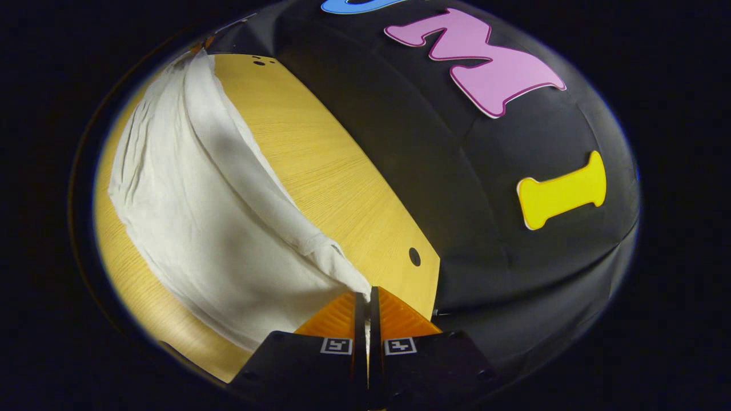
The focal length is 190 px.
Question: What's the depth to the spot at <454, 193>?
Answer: 41.7 centimeters

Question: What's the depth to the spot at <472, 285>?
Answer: 49.3 centimeters

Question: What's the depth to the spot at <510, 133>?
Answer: 26.0 centimeters

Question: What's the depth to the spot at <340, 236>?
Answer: 28.8 centimeters

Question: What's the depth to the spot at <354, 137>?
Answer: 48.1 centimeters

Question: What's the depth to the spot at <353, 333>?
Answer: 6.9 centimeters

